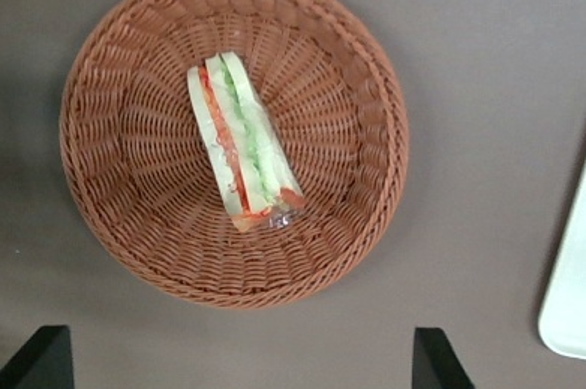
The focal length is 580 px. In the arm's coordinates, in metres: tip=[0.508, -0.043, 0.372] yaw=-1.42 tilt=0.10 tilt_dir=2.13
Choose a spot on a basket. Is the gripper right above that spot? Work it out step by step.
Basket: at (321, 74)
Spot straight below the gripper: (310, 126)
Gap right in the image ≈ 0.010 m
Gap up in the image ≈ 0.046 m
Image right, in the arm's axes = (cos(yaw), sin(yaw)) = (cos(-1.42), sin(-1.42)) = (0.150, -0.989)
Image up, in the arm's axes = (-sin(yaw), cos(yaw)) = (0.989, 0.150)
Move = gap right × image right + gap up × image up = 0.010 × (0.150, -0.989) + 0.046 × (0.989, 0.150) = (0.047, -0.003) m
New position = tip + move = (0.508, -0.043) + (0.047, -0.003) = (0.555, -0.046) m
Length of the move = √(0.047² + (-0.003)²) = 0.047 m
Lined up (within 0.02 m)? 0.047 ≥ 0.02, so no
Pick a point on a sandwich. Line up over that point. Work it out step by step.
Sandwich: at (261, 193)
Spot straight below the gripper: (310, 126)
Gap right in the image ≈ -0.035 m
Gap up in the image ≈ -0.041 m
Image right, in the arm's axes = (cos(yaw), sin(yaw)) = (cos(-1.42), sin(-1.42)) = (0.150, -0.989)
Image up, in the arm's axes = (-sin(yaw), cos(yaw)) = (0.989, 0.150)
Move = gap right × image right + gap up × image up = -0.035 × (0.150, -0.989) + (-0.041) × (0.989, 0.150) = (-0.046, 0.028) m
New position = tip + move = (0.508, -0.043) + (-0.046, 0.028) = (0.462, -0.015) m
Length of the move = √((-0.046)² + 0.028²) = 0.054 m
Lined up to begin with (within 0.02 m)? 0.054 ≥ 0.02, so no
